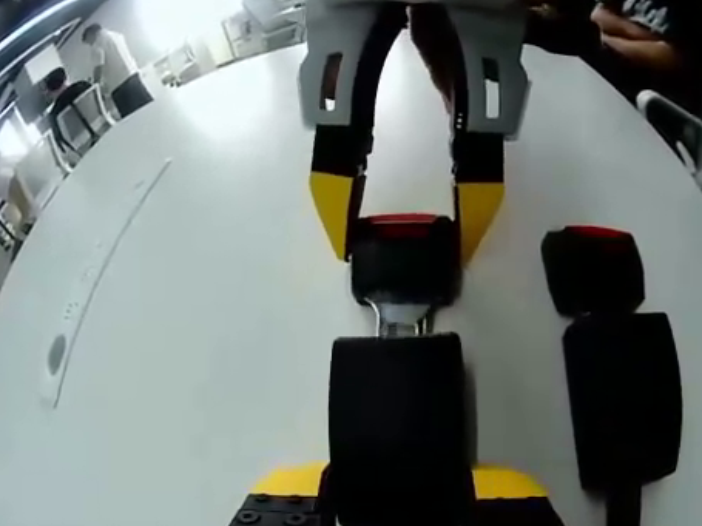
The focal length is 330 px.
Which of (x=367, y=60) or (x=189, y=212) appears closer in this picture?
(x=367, y=60)

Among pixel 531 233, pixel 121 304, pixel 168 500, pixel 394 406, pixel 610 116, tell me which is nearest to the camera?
pixel 394 406

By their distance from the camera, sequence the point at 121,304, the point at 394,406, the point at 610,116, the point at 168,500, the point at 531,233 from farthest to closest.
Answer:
the point at 610,116 > the point at 121,304 > the point at 531,233 > the point at 168,500 > the point at 394,406

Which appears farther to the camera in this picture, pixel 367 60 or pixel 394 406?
pixel 367 60

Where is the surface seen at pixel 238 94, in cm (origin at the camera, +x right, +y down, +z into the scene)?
(-17.4, -25.4, 42.5)

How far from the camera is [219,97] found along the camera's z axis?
0.45 metres

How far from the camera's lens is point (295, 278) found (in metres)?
0.18

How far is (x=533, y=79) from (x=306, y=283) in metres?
0.36

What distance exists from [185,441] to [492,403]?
0.502 ft

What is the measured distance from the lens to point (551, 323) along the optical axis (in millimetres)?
134

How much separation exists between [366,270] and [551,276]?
3.52 inches

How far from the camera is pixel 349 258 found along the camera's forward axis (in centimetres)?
16.9

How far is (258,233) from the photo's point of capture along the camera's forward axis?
8.33 inches

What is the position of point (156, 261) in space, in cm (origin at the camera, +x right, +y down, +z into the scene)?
(-15.3, -0.6, 22.5)

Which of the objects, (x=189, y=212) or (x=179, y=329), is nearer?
(x=179, y=329)

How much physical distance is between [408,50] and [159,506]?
572 millimetres

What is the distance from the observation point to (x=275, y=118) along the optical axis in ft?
1.07

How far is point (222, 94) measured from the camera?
45.2cm

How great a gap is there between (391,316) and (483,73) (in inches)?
4.58

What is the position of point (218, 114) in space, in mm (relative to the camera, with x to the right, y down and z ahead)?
(-183, -204, 387)

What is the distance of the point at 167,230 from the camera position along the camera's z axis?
0.807 feet

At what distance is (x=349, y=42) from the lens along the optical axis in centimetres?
12.1

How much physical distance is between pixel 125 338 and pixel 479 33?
0.27 metres
